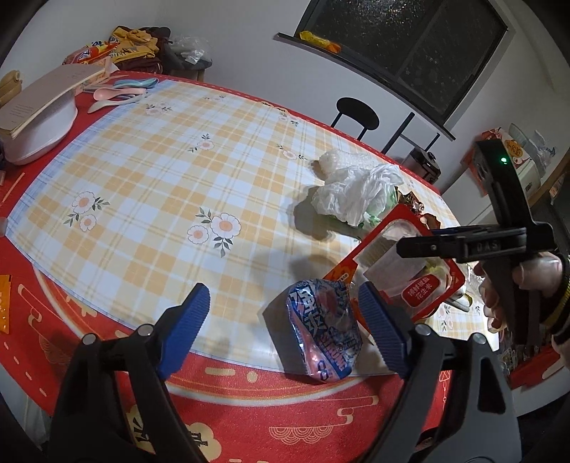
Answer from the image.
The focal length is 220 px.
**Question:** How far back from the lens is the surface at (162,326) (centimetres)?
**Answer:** about 7.3 centimetres

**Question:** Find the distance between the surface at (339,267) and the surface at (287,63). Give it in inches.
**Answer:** about 49.0 inches

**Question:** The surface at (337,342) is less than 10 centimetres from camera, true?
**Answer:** no

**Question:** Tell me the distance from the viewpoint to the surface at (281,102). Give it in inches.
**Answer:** about 47.5 inches

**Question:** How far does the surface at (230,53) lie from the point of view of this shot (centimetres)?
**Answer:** about 92.3 centimetres

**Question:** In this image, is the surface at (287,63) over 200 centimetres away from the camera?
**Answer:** no

